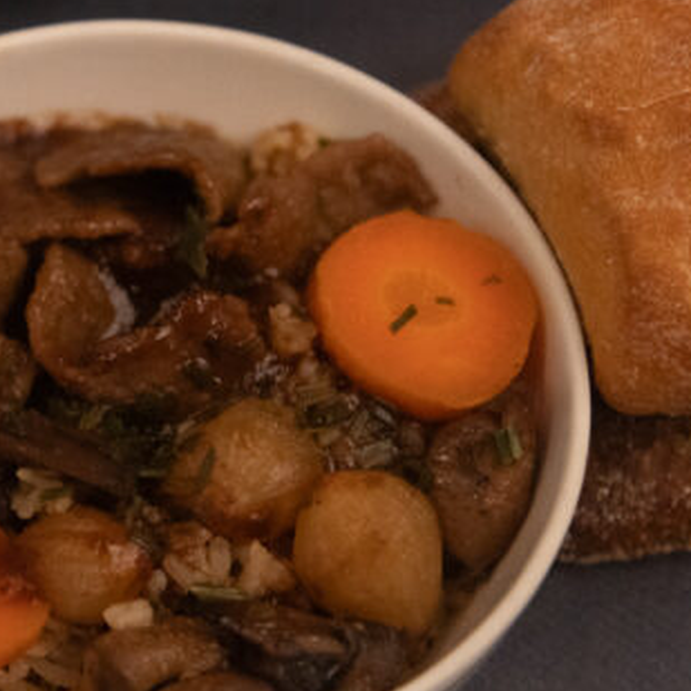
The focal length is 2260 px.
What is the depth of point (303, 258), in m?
0.323
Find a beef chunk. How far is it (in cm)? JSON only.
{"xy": [318, 206], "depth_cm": 32.1}
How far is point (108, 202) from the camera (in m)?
0.324
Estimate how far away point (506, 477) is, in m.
0.298
